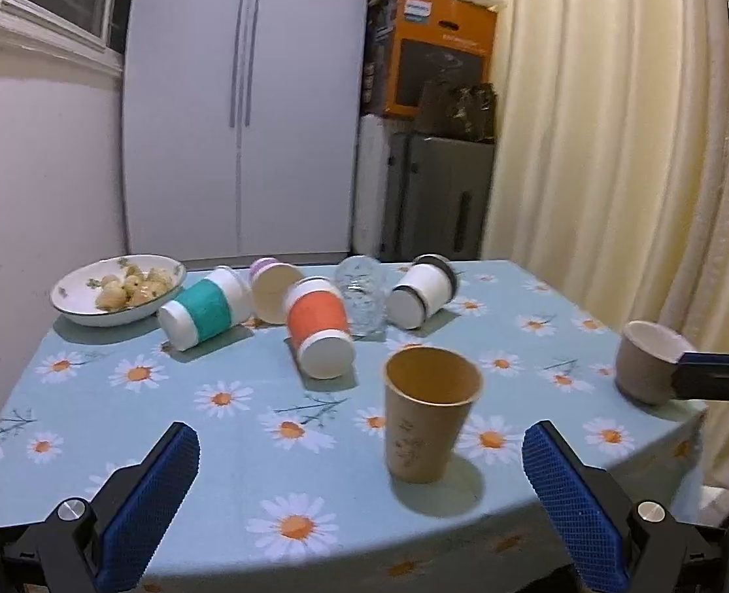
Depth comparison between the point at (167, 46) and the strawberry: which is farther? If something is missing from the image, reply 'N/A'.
N/A
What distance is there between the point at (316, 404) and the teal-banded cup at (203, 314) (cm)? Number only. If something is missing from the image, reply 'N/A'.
16
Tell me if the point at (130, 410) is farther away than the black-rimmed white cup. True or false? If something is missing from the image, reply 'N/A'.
False
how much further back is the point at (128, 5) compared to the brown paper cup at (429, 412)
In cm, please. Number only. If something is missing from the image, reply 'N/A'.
89
